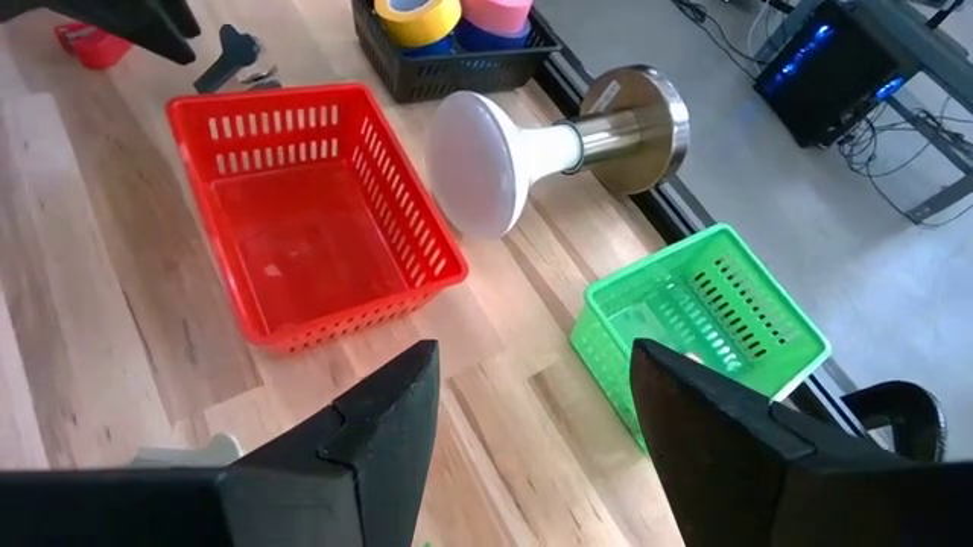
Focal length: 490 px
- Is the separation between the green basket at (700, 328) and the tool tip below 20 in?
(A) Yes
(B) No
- A
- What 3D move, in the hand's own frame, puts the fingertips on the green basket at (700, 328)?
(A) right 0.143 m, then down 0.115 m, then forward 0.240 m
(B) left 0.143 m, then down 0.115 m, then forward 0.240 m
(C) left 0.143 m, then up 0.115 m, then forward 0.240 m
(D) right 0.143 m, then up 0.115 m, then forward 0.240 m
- A
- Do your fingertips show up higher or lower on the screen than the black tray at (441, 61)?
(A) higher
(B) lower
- B
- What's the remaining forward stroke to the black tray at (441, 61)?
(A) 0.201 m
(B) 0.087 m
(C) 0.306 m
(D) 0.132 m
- C
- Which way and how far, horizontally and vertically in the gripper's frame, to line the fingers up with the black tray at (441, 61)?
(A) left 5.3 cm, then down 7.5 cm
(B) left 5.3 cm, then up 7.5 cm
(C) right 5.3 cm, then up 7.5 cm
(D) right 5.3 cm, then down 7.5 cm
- B
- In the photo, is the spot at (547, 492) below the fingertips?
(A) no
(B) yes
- B
